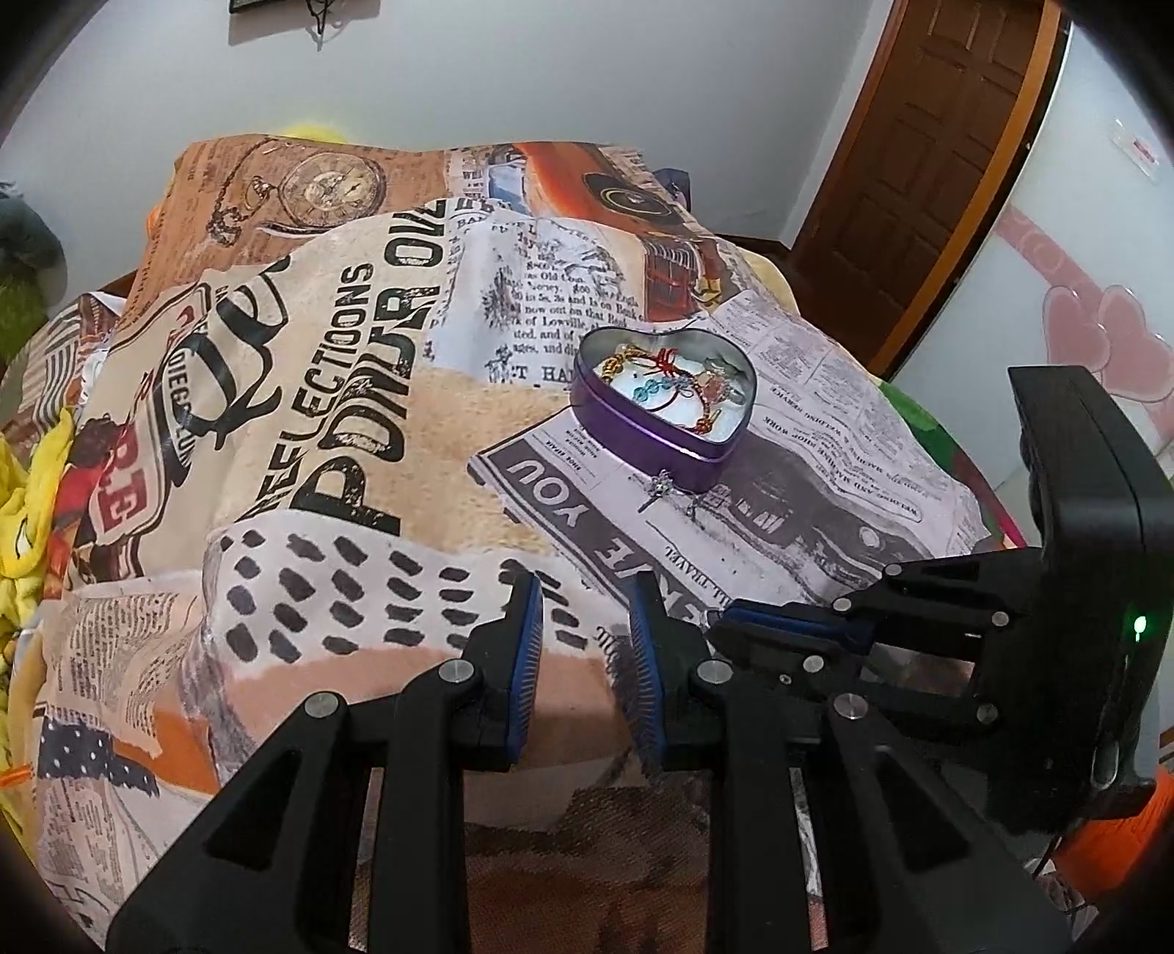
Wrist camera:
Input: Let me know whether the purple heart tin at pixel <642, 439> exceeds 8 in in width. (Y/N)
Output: N
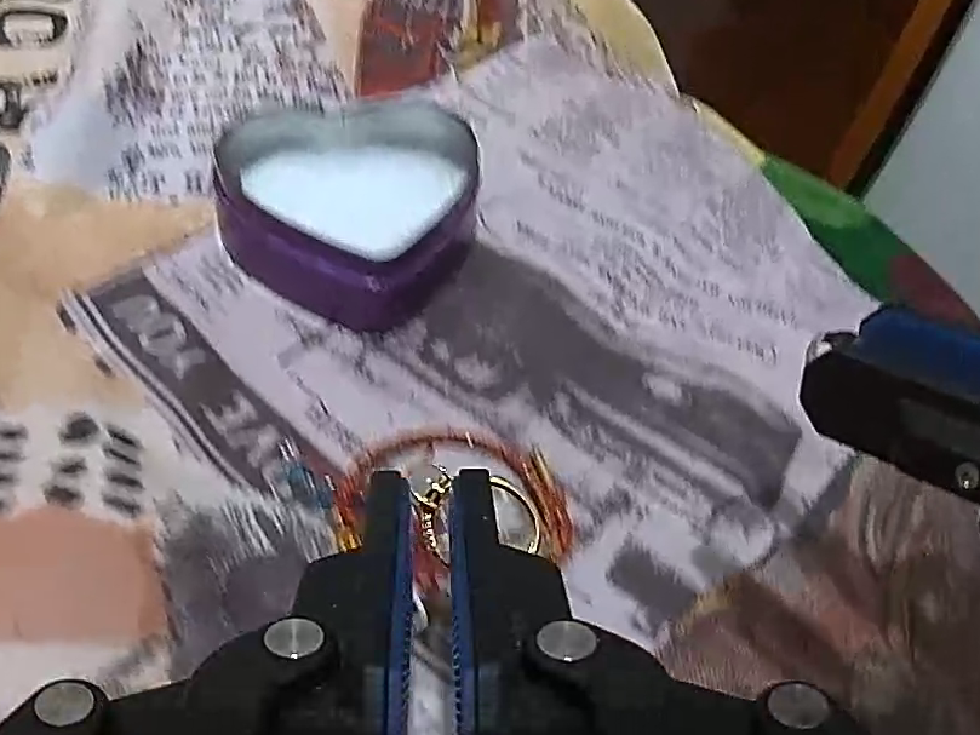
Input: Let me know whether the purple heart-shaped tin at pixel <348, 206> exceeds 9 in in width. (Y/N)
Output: N
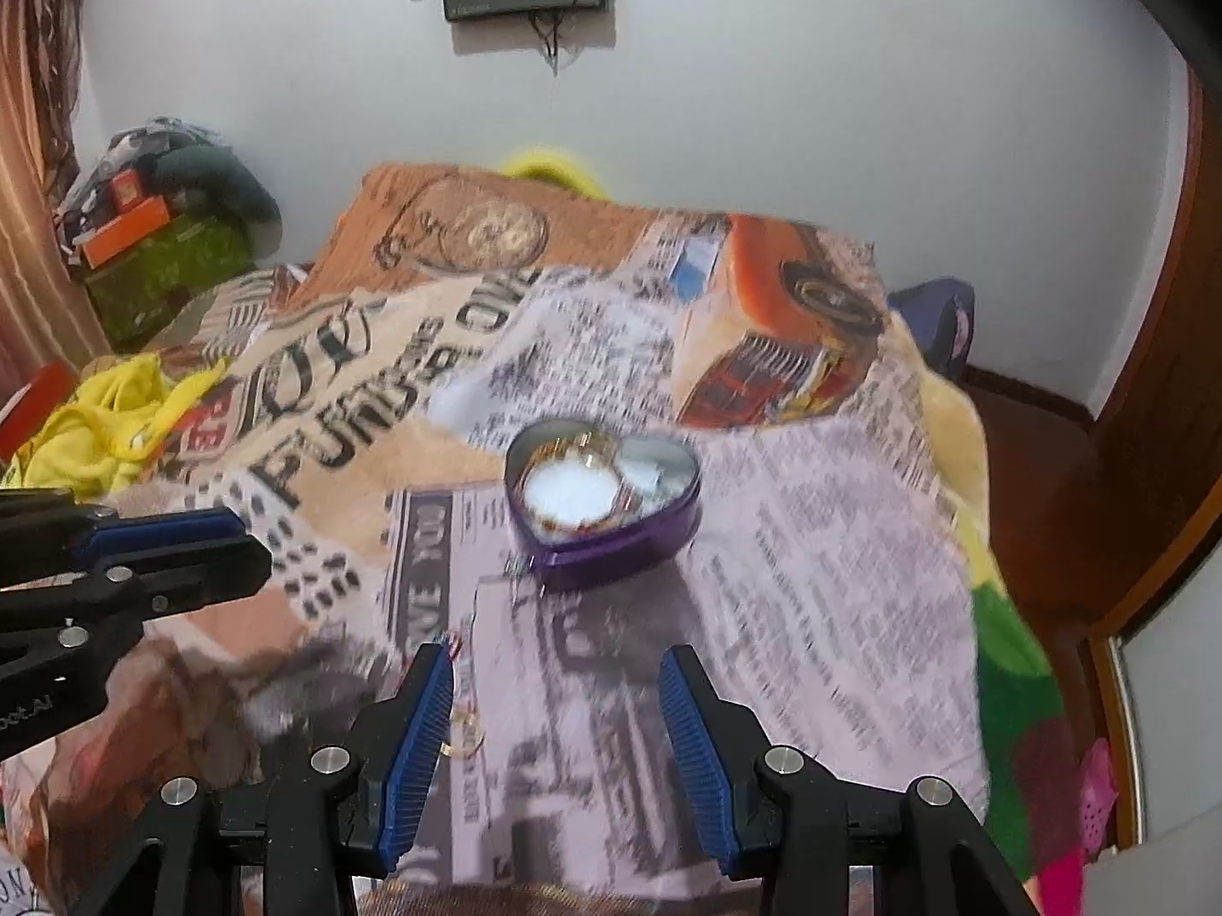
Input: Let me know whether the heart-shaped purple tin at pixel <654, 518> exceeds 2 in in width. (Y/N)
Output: Y
